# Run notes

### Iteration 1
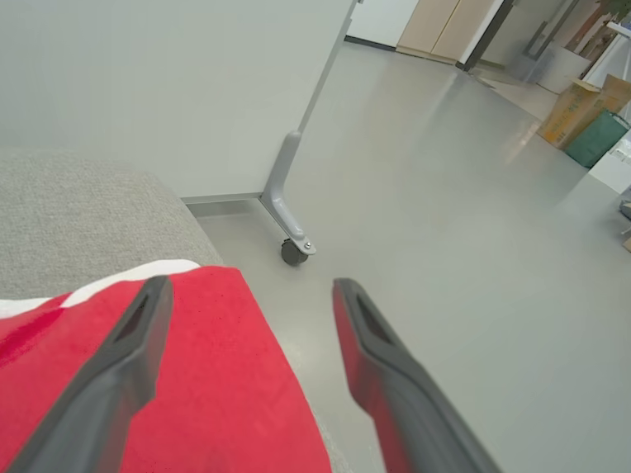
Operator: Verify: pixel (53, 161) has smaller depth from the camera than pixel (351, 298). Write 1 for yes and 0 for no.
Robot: 0

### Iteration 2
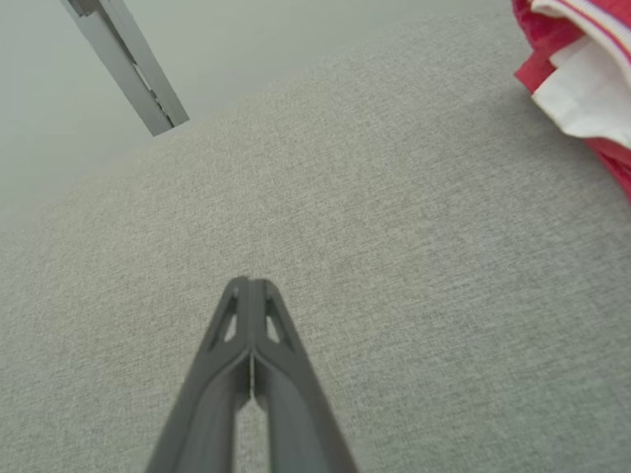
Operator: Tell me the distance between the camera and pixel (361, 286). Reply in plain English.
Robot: From the lens, pixel (361, 286) is about 18.6 cm away.
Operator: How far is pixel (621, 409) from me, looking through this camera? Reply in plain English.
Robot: Pixel (621, 409) is at a depth of 13.4 cm.
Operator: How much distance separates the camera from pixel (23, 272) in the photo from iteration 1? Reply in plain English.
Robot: The distance between the camera and pixel (23, 272) in the photo from iteration 1 comes out to 22.6 cm.
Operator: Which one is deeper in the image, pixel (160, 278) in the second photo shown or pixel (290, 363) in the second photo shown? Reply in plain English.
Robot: In terms of distance to the camera, between pixel (290, 363) in the second photo shown and pixel (160, 278) in the second photo shown the larger belongs to pixel (160, 278) in the second photo shown.
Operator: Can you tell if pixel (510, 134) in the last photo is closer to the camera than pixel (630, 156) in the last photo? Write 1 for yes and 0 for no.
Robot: 0
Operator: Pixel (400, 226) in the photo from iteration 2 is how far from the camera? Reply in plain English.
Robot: The camera sees pixel (400, 226) in the photo from iteration 2 at a depth of 20.3 cm.
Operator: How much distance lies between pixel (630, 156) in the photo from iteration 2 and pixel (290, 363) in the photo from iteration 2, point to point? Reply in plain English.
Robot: As the crow flies, pixel (630, 156) in the photo from iteration 2 to pixel (290, 363) in the photo from iteration 2 is 16.3 cm.
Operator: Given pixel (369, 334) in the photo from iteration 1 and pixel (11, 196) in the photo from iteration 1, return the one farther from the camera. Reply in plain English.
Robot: In terms of distance to the camera, between pixel (369, 334) in the photo from iteration 1 and pixel (11, 196) in the photo from iteration 1 the larger belongs to pixel (11, 196) in the photo from iteration 1.
